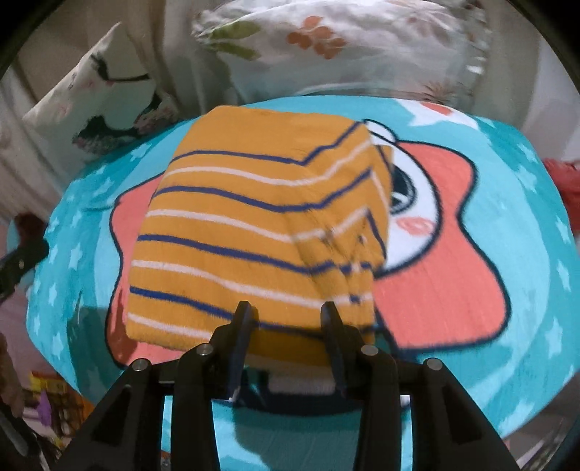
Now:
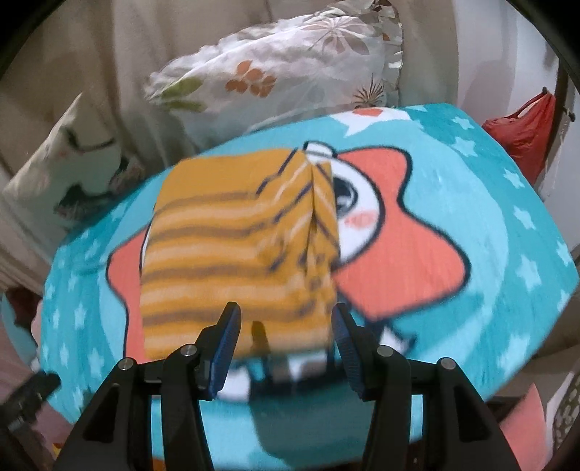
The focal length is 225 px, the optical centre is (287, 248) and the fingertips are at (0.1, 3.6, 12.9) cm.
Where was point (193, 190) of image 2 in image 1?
[225, 139]
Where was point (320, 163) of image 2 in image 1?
[381, 146]
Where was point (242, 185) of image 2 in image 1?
[287, 149]
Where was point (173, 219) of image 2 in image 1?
[193, 171]
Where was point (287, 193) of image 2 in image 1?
[342, 171]
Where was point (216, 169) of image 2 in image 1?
[258, 122]
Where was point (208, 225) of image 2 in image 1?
[237, 189]
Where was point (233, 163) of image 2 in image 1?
[280, 120]
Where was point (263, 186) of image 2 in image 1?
[313, 156]
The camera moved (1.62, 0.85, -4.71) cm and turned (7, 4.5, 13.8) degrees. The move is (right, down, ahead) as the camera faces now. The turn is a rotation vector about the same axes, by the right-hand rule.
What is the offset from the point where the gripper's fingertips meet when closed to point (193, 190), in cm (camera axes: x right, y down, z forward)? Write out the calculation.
Same point in image 1: (225, 139)
Lens distortion: too large to triangulate
Depth by eye: about 24.2 cm
Right of the camera: about -11.0 cm
Down from the camera: about -6.9 cm
Offset = (right, down, depth) - fingertips = (-11.0, -6.9, 24.2) - (0.1, 3.6, 12.9) = (-11.1, -10.5, 11.3) cm
Between the fingers? no
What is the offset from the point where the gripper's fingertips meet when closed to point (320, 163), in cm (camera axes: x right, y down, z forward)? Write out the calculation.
Same point in image 1: (381, 146)
Lens distortion: too large to triangulate
Depth by eye: about 27.6 cm
Right of the camera: about 4.3 cm
Down from the camera: about -11.1 cm
Offset = (right, down, depth) - fingertips = (4.3, -11.1, 27.6) - (0.1, 3.6, 12.9) = (4.2, -14.7, 14.7) cm
Between the fingers? no
